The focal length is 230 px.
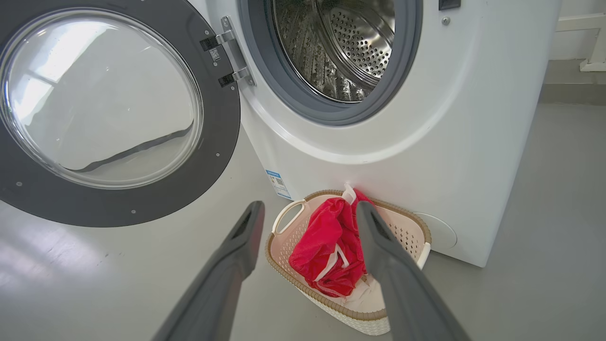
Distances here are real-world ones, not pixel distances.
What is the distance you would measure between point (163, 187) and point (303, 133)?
12.61 inches

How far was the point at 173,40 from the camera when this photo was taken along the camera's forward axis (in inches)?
16.43

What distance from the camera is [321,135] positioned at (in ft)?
1.668

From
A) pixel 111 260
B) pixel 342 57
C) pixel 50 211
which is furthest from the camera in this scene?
pixel 111 260

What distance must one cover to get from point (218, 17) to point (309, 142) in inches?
12.62

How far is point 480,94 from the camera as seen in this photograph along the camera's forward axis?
0.866ft

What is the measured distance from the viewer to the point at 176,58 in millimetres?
428

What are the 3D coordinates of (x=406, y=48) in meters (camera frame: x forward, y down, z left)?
(0.299, -0.156, -0.136)

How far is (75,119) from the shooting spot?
14.71 inches

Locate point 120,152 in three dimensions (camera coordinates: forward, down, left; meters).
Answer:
(0.424, -0.030, 0.334)

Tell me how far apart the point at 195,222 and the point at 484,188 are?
0.861 m

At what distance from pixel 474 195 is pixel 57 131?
665mm

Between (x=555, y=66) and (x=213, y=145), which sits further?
(x=555, y=66)

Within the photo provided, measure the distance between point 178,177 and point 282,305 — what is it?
1.175 feet

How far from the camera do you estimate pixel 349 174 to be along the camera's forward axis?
0.502 metres

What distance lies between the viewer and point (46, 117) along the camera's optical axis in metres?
0.350

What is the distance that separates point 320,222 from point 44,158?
0.472 metres

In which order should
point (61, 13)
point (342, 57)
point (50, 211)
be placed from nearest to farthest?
1. point (61, 13)
2. point (50, 211)
3. point (342, 57)

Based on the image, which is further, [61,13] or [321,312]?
[321,312]

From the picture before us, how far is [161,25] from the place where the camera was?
400 mm

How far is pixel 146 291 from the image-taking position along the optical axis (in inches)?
26.05

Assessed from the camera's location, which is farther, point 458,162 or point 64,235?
point 64,235

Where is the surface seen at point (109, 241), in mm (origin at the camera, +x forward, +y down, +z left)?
(943, 299, 793)
